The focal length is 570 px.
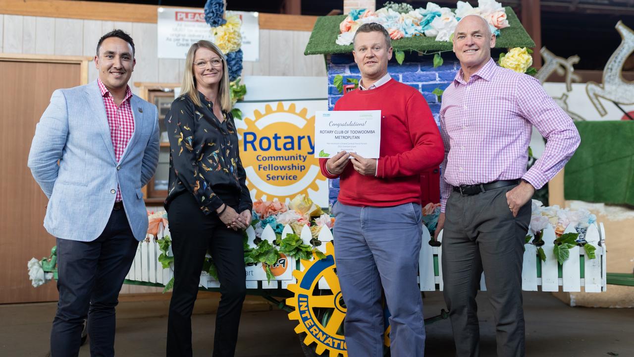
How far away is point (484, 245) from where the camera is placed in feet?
8.69

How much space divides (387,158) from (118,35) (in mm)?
1452

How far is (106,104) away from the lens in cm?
278

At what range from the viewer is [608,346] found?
4.17 metres

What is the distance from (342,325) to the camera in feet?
11.0

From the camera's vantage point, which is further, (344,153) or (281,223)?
(281,223)

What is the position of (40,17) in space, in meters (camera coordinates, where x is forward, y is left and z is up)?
(5.71, 2.78, 1.62)

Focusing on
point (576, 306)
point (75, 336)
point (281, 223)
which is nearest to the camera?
point (75, 336)

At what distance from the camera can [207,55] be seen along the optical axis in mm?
3029

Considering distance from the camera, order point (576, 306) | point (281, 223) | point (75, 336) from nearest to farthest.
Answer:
1. point (75, 336)
2. point (281, 223)
3. point (576, 306)

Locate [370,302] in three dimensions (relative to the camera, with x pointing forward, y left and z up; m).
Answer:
(2.70, -0.26, -0.59)

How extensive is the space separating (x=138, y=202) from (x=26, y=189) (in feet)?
11.7

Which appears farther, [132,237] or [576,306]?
[576,306]

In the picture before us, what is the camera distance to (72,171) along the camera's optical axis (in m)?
2.63

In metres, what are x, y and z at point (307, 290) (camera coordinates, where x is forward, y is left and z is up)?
(3.32, 0.06, -0.65)

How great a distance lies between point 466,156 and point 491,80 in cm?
40

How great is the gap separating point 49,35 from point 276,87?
2.55m

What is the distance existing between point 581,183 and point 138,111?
184 inches

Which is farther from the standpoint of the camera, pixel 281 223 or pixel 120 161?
pixel 281 223

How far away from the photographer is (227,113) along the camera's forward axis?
315 cm

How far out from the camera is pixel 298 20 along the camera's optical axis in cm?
627

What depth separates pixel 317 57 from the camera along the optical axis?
20.5 ft

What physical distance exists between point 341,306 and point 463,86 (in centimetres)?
142
